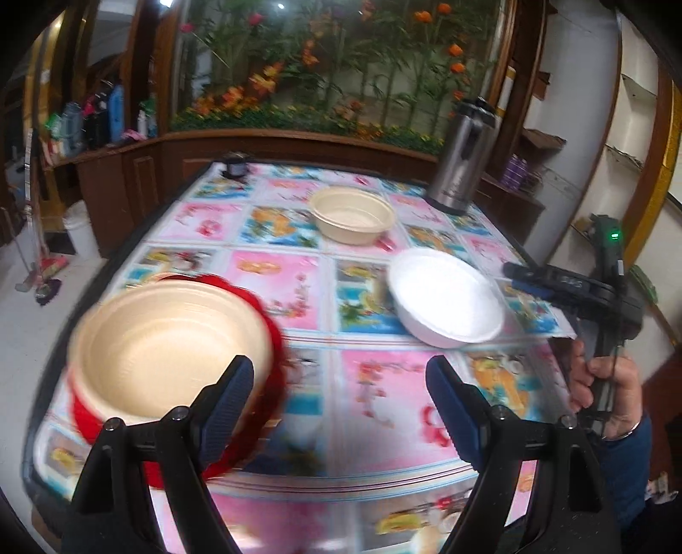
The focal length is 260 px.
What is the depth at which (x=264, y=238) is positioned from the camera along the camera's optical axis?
0.383 metres

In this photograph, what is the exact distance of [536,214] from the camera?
1369 millimetres

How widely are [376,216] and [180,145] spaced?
126.6cm

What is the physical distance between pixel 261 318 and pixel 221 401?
118 millimetres

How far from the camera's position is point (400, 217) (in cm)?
52.7

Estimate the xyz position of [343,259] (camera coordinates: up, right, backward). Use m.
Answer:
(0.041, 0.005, -0.377)

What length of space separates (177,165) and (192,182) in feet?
3.079

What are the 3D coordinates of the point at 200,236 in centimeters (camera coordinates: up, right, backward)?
(8.0, -21.9, -36.2)

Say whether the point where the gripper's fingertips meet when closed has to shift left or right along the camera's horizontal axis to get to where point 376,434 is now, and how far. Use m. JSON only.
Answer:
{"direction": "right", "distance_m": 0.031}

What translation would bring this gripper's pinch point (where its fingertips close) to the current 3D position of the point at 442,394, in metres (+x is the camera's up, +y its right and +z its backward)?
(-0.008, 0.040, 0.039)

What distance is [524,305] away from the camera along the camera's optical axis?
38.5 cm

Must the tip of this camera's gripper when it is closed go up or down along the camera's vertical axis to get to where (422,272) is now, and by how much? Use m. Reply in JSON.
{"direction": "up", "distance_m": 0.054}

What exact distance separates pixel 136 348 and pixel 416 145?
1.524m

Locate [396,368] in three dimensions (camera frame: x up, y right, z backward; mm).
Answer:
(-83, 58, -256)

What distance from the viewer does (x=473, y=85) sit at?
3.396 ft

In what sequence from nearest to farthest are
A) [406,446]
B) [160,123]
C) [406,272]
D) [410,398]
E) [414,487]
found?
[414,487], [406,446], [410,398], [406,272], [160,123]

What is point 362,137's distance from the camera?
1228mm

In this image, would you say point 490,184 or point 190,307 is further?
point 490,184

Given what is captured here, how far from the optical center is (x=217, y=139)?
1083 millimetres

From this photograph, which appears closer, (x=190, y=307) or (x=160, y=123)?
(x=190, y=307)

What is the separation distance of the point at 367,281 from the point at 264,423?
0.239m

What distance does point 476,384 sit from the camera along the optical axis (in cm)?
25.3

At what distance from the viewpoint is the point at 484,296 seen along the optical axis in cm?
30.7

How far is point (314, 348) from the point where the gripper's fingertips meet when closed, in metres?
0.134

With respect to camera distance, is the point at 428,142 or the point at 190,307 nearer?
the point at 190,307

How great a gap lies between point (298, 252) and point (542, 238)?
1.787m

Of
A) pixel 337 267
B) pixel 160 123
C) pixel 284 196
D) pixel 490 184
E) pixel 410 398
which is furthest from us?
pixel 490 184
